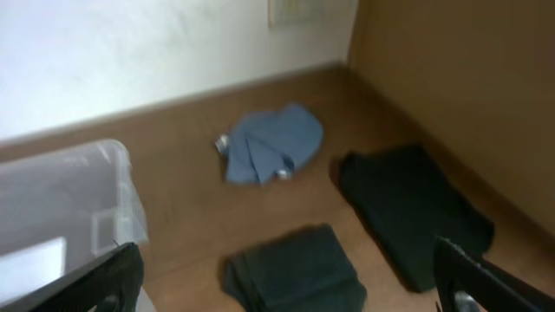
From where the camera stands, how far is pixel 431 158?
1.800 ft

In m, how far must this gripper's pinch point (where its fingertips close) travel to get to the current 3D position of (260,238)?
0.353

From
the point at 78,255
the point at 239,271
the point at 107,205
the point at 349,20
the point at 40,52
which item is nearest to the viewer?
the point at 239,271

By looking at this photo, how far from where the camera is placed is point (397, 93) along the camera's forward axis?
0.672 m

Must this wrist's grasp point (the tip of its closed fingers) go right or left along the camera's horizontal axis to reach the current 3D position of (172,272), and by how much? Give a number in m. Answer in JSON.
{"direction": "left", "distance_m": 0.146}

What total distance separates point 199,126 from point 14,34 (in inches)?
13.31

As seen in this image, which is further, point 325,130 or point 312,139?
point 325,130

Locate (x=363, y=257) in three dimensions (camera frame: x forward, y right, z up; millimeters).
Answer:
(417, 132, -153)

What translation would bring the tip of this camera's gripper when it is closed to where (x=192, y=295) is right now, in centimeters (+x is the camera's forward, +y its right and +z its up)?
(28.2, -11.0, -15.5)

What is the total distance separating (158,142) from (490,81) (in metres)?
0.625

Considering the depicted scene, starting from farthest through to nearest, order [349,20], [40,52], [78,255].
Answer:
[349,20]
[40,52]
[78,255]

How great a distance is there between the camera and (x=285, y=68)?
0.750m

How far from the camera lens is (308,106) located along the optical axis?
0.666 metres

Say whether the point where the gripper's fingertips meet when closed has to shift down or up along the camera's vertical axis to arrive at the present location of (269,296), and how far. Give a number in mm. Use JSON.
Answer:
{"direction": "down", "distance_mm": 140}

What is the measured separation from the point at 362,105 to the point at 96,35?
1.879 ft

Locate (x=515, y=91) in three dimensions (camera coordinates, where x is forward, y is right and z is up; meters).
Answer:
(0.449, 0.387, 0.102)

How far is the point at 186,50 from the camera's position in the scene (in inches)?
23.93

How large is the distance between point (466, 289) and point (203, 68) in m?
0.663

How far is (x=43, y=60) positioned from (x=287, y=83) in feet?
1.659

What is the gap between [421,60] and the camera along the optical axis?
0.591 metres

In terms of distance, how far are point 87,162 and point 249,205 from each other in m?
0.246

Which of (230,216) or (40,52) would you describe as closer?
(230,216)

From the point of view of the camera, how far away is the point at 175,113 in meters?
0.640

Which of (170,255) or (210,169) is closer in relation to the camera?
(170,255)

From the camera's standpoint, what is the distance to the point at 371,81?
29.23 inches

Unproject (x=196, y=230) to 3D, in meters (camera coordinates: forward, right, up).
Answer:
(0.444, -0.124, -0.119)

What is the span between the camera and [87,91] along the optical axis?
1.905 feet
